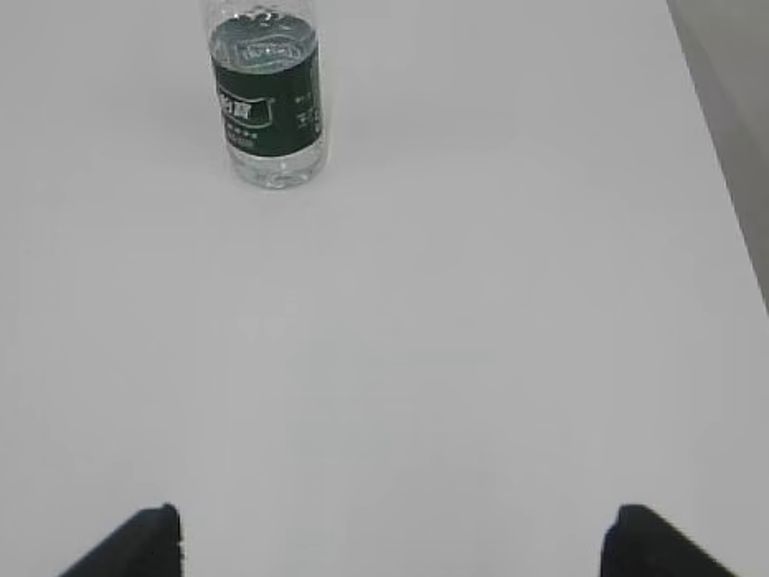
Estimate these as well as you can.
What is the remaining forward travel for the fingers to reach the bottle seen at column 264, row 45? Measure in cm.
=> About 34.7 cm
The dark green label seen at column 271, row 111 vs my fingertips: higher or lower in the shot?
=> Higher
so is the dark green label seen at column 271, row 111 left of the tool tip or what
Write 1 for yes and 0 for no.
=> 1
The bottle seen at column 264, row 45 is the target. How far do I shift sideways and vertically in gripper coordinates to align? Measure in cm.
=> Left: 5.5 cm, up: 5.1 cm
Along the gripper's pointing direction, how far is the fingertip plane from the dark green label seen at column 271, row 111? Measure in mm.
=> About 358 mm
